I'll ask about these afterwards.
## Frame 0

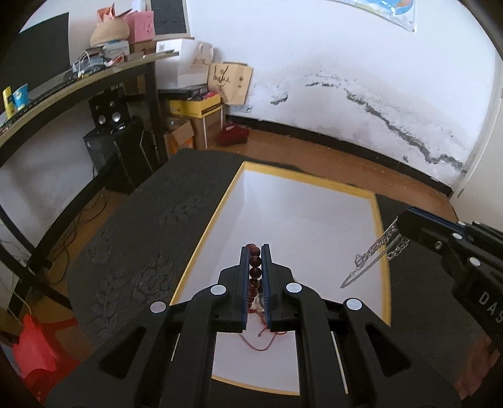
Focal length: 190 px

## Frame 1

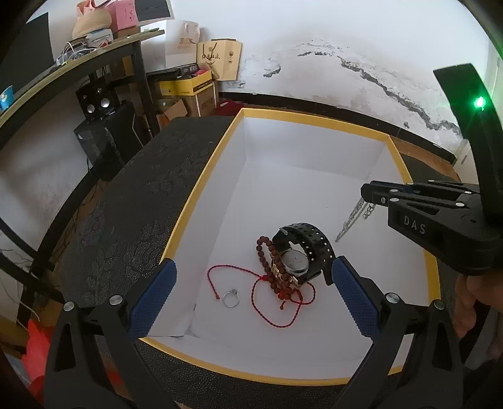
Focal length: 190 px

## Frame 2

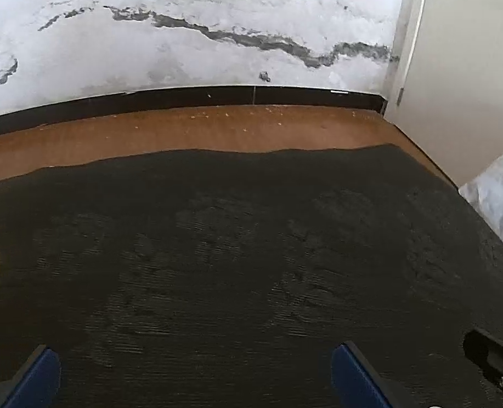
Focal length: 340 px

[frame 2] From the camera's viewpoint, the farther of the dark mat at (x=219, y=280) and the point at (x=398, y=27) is the point at (x=398, y=27).
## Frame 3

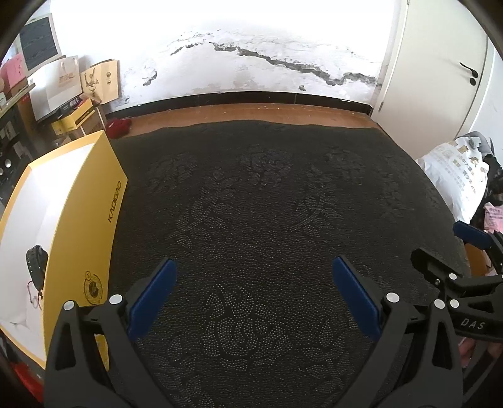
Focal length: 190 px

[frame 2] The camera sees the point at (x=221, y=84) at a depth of 155.4 centimeters.
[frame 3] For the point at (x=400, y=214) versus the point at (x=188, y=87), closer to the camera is the point at (x=400, y=214).
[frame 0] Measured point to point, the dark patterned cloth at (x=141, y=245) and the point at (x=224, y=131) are 125.5 centimeters apart.
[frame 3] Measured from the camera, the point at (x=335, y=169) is 32.1 centimeters away.
